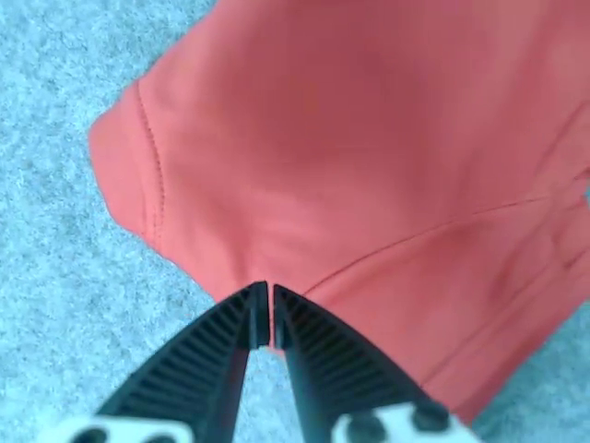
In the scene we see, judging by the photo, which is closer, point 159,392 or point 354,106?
point 159,392

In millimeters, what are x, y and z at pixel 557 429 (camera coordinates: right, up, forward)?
(127, -99, 199)

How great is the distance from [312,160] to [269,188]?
0.88 inches

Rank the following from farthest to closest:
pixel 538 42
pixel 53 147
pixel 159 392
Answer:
pixel 53 147, pixel 538 42, pixel 159 392

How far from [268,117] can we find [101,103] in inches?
3.10

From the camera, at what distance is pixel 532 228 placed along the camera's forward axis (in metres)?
0.180

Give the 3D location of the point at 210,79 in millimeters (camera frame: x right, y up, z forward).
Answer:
(-34, 59, 171)

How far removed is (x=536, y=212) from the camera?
179 millimetres

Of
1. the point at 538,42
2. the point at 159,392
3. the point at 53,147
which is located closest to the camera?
the point at 159,392

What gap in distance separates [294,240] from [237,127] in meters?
0.054

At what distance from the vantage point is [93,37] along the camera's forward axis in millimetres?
185

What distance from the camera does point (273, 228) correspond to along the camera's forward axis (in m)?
0.184

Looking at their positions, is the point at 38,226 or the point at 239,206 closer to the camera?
the point at 239,206

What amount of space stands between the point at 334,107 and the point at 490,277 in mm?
98

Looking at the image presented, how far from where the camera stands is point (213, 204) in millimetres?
183

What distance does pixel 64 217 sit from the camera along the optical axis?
201 millimetres

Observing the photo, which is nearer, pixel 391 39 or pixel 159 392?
pixel 159 392

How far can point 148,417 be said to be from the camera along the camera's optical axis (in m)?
0.078

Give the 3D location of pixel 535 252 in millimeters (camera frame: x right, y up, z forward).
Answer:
(106, -13, 183)

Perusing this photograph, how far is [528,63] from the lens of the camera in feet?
0.535

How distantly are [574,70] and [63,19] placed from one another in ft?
0.706

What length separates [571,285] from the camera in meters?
0.185

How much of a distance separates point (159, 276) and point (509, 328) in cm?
16.5
